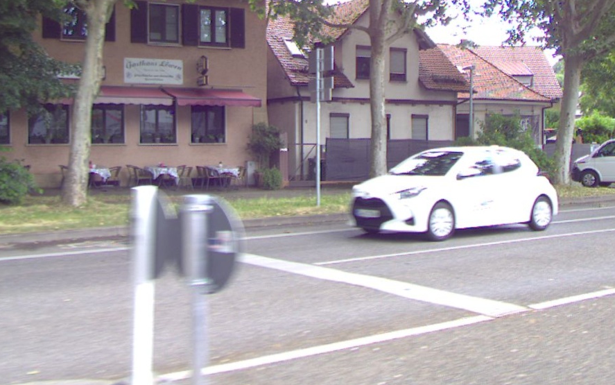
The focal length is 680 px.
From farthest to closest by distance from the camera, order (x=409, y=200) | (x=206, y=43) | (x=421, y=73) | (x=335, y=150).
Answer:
(x=421, y=73) → (x=335, y=150) → (x=206, y=43) → (x=409, y=200)

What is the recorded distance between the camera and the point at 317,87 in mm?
15586

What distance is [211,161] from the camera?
23.2 metres

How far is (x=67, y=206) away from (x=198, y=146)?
385 inches

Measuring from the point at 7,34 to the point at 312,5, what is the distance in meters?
7.70

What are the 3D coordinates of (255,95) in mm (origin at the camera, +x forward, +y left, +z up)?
(21786, 1697, 3021)

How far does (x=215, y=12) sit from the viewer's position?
23321 mm

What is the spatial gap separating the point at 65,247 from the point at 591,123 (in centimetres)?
4600

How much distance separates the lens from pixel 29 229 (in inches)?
429

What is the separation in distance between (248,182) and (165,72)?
456 cm

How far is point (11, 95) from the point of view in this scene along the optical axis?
1582cm

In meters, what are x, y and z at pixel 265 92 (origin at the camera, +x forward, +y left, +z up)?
(27.05, 1.70, 3.86)

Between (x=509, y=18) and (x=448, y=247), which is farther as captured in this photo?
(x=509, y=18)

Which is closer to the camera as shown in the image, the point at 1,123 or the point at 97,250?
the point at 97,250

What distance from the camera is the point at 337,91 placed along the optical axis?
26187mm

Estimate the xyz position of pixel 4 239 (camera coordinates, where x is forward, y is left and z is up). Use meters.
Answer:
(10.55, 4.76, -0.71)

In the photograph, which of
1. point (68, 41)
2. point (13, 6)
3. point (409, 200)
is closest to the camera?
point (409, 200)

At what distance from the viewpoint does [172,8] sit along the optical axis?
2254 centimetres

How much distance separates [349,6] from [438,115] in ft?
19.4

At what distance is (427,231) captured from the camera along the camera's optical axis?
11849mm

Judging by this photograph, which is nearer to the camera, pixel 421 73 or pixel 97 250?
pixel 97 250

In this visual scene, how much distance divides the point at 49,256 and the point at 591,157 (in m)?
24.0

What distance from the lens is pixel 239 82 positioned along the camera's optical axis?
23732 millimetres
